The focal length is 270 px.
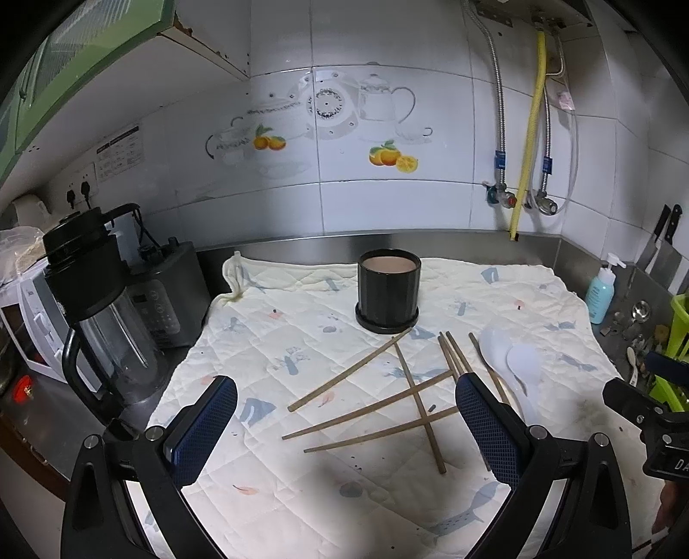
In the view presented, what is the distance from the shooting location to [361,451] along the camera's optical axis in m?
0.262

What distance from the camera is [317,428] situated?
0.291m

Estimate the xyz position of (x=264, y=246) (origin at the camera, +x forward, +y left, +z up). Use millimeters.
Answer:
(531, 169, 109)

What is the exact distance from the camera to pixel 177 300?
1.277 feet

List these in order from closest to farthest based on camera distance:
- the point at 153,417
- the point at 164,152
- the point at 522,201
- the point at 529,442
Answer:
the point at 529,442
the point at 153,417
the point at 164,152
the point at 522,201

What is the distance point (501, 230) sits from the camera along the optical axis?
0.548m

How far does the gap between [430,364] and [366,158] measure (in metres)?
0.398

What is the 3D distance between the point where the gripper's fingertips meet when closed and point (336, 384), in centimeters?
23.4

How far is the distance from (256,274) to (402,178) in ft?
1.214

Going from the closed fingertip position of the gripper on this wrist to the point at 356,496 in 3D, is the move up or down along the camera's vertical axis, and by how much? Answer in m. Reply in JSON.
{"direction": "down", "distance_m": 0.167}

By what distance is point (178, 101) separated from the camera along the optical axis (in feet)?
1.177

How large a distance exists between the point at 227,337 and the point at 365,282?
26.2 centimetres

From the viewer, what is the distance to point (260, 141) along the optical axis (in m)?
0.438

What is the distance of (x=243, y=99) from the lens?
38.4cm

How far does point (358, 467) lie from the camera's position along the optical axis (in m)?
0.244

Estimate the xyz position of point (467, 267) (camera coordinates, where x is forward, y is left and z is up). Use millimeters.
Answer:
(550, -275, 71)

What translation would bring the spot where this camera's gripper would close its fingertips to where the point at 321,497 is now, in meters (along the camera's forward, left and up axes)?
(0.085, 0.024, -0.170)

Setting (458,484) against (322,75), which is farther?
(322,75)

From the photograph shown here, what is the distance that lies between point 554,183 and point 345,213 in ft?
1.846

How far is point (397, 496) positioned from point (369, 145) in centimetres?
56.0

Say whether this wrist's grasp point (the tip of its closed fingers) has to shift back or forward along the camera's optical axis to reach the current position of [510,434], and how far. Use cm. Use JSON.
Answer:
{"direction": "back", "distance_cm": 6.7}

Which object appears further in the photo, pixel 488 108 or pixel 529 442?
pixel 488 108

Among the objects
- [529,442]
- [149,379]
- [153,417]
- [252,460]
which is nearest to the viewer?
[529,442]

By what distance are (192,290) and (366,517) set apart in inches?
18.03

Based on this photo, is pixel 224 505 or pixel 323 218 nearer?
pixel 224 505

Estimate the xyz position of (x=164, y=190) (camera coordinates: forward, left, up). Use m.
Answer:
(0.465, 0.413, 0.247)

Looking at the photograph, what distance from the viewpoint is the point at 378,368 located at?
37.2 cm
